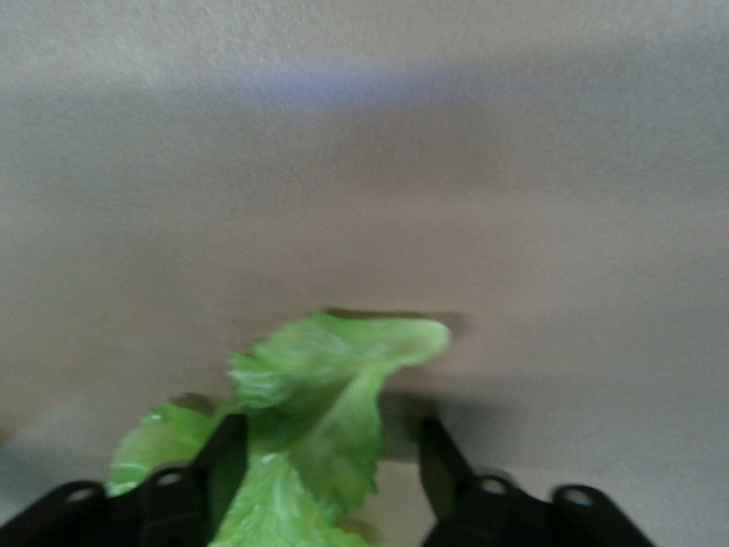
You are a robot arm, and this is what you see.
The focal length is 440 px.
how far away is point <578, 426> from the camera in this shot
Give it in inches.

I'd estimate 5.6 inches.

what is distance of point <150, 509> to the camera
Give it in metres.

Approximately 0.101 metres.

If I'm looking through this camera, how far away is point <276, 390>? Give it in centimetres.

About 13.5 centimetres.

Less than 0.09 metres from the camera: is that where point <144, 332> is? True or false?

False

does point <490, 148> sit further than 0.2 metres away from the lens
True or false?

False

